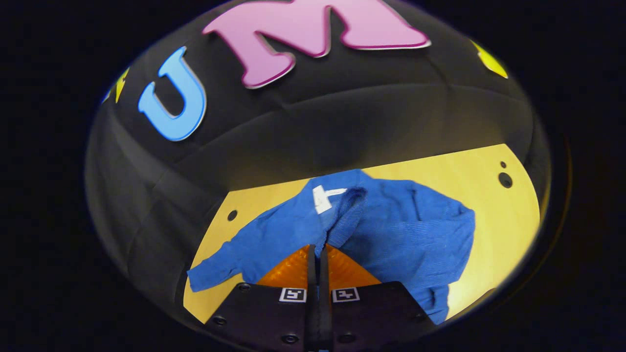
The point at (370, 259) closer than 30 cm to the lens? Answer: Yes.
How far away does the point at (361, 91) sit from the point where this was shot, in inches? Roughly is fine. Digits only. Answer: 9
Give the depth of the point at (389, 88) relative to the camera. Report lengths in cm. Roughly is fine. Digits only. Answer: 22
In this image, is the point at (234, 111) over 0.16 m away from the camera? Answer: Yes.
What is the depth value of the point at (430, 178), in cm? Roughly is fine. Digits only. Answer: 30
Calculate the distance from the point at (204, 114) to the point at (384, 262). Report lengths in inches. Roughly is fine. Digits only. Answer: 21
